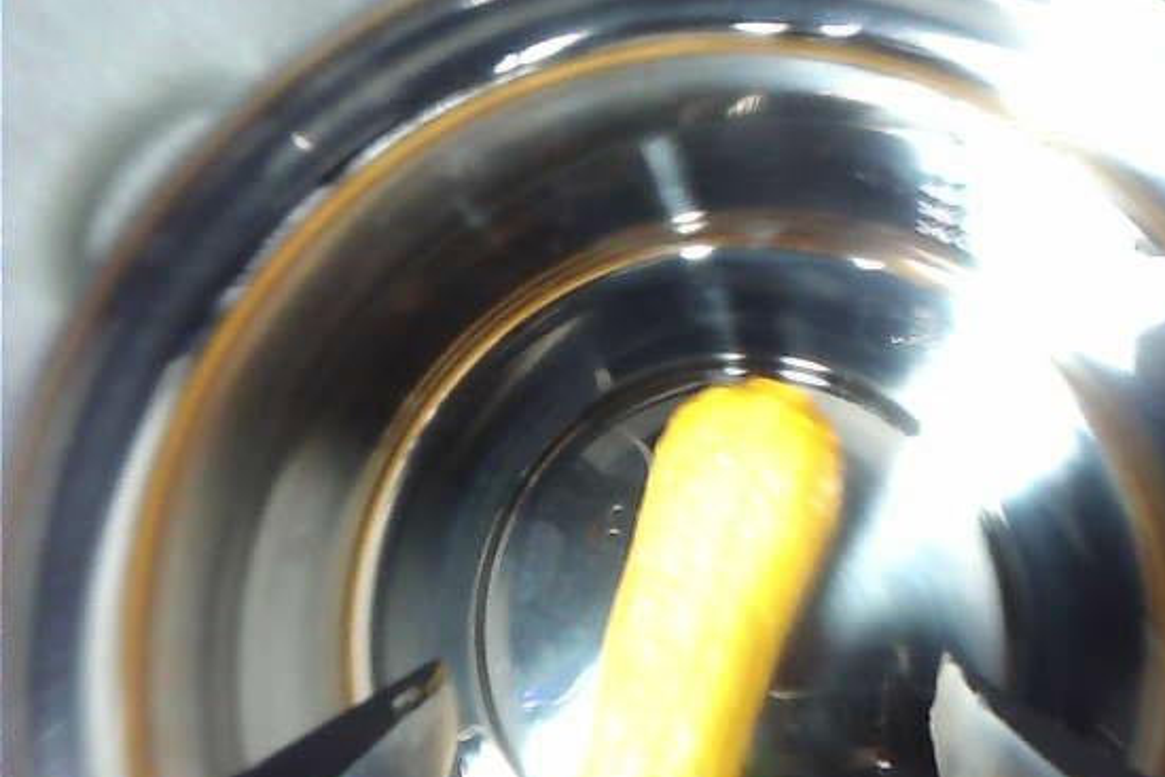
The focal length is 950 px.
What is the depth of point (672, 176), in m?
0.204
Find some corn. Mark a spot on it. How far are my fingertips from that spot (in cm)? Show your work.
Where the fingertips would meet: at (693, 685), depth ≈ 13.4 cm
Corn: at (742, 502), depth ≈ 18.8 cm
Ahead = object depth − fingertip depth = 18.8 − 13.4 = 5.4 cm
Right of the fingertips ≈ 1.0 cm
Down from the fingertips ≈ -2.6 cm
Total distance = √(ahead² + right² + down²) = √(5.4² + 1.0² + (-2.6)²) = 6.1 cm
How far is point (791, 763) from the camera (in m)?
0.237
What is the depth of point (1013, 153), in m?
0.168
